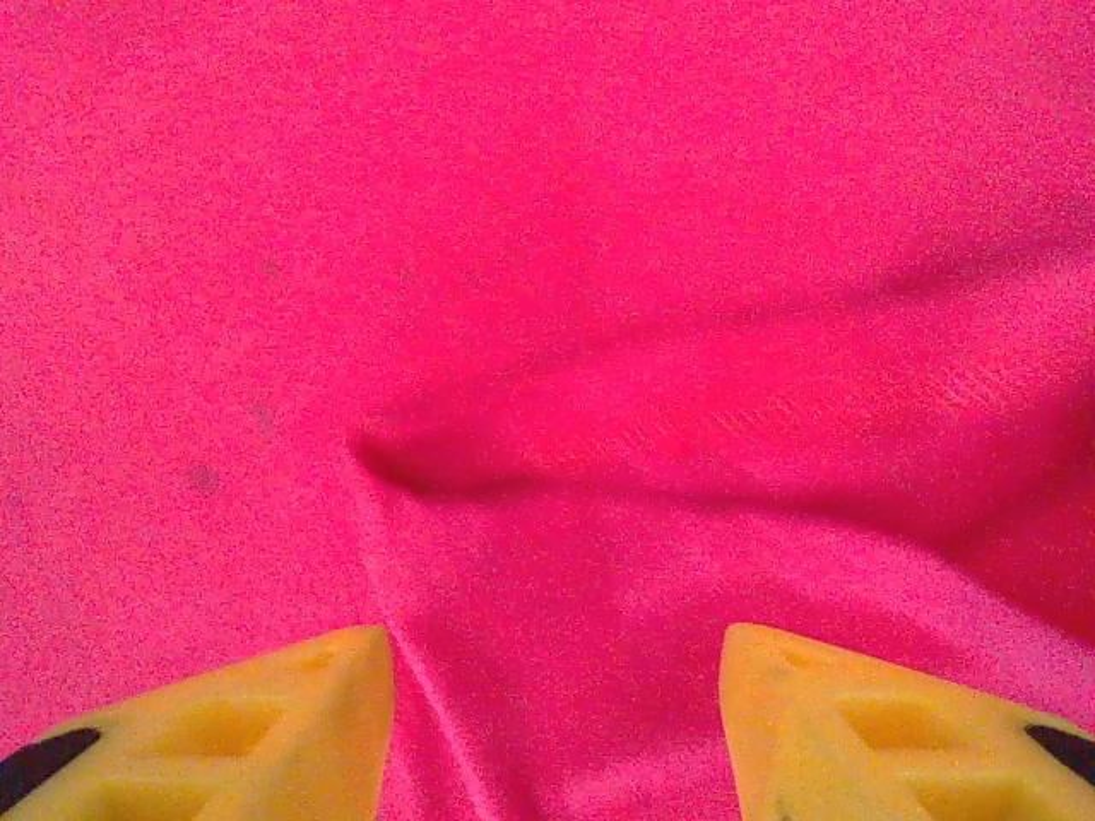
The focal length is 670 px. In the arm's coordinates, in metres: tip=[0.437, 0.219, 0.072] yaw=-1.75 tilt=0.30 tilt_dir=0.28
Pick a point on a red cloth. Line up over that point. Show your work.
Red cloth: at (556, 341)
Where the gripper would land: (587, 536)
Gap right in the image ≈ -0.006 m
Gap up in the image ≈ 0.041 m
Image right, in the arm's axes = (cos(yaw), sin(yaw)) = (cos(-1.75), sin(-1.75)) = (-0.178, -0.984)
Image up, in the arm's axes = (-sin(yaw), cos(yaw)) = (0.984, -0.178)
Move = gap right × image right + gap up × image up = -0.006 × (-0.178, -0.984) + 0.041 × (0.984, -0.178) = (0.041, -0.001) m
New position = tip + move = (0.437, 0.219) + (0.041, -0.001) = (0.478, 0.218) m
Length of the move = √(0.041² + (-0.001)²) = 0.041 m
Lined up before moving (within 0.02 m)? 0.041 ≥ 0.02, so no
